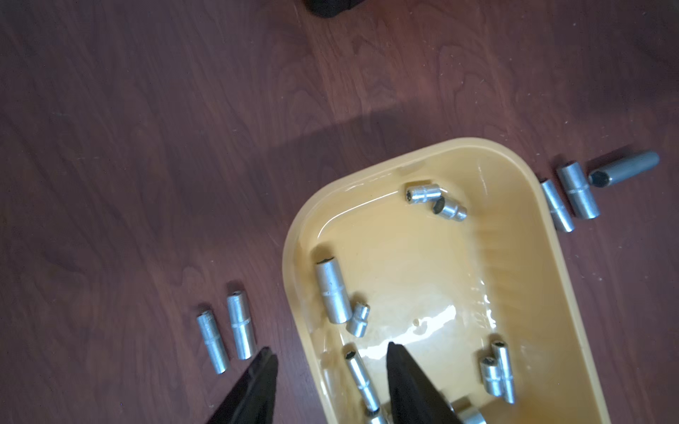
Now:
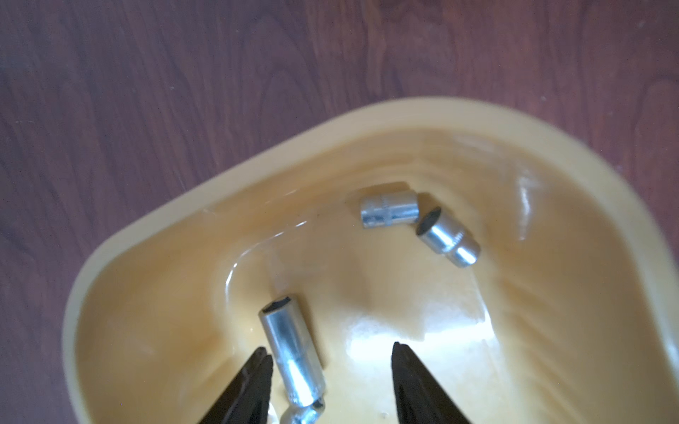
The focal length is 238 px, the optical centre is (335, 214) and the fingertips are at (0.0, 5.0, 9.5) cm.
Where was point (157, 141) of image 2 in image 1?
[222, 166]
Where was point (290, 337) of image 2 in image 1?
[335, 278]
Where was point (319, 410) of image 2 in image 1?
[365, 320]
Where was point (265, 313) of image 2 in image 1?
[319, 264]
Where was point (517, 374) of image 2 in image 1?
[486, 284]
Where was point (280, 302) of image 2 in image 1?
[328, 259]
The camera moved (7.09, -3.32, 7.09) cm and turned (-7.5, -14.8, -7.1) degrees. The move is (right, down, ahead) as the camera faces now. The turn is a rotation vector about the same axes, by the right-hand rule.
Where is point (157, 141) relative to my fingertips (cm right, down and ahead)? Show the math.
Match in image 1: (222, 166)
Lens distortion: small
With the camera's turn undone = (222, 166) rotated by (7.5, 14.8, 7.1) degrees = (296, 128)
Disparity in x = 296 − 157 = 139 px
Pixels from centre = 296 − 335 = -39 px
Depth = (focal length × move right − pixels from centre × move ahead) ÷ disparity = (238 × 7.09 − (-39) × 7.09) ÷ 139 = (1687.42 − (-276.51)) ÷ 139 = 1963.93 ÷ 139 = 14.1 cm
Right of the camera ≈ -10.6 cm
Down from the camera ≈ -4.1 cm
From the fingertips = (right, down, depth) − fingertips = (-10.6, -4.1, 14.1) − (0.0, 5.0, 9.5) = (-10.6, -9.1, 4.6) cm
Is that point where the fingertips would close? no
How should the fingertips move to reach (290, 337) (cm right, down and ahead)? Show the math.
Match in image 1: (335, 278)
Lens distortion: small
With the camera's turn undone = (335, 278) rotated by (7.5, 14.8, 7.1) degrees = (391, 250)
Disparity in x = 391 − 290 = 101 px
Pixels from centre = 391 − 335 = 56 px
Depth = (focal length × move right − pixels from centre × move ahead) ÷ disparity = (238 × 7.09 − 56 × 7.09) ÷ 101 = (1687.42 − 397.04) ÷ 101 = 1290.38 ÷ 101 = 12.8 cm
Right of the camera ≈ -2.4 cm
Down from the camera ≈ 6.2 cm
From the fingertips = (right, down, depth) − fingertips = (-2.4, 6.2, 12.8) − (0.0, 5.0, 9.5) = (-2.4, 1.2, 3.3) cm
Is that point where the fingertips would close? no
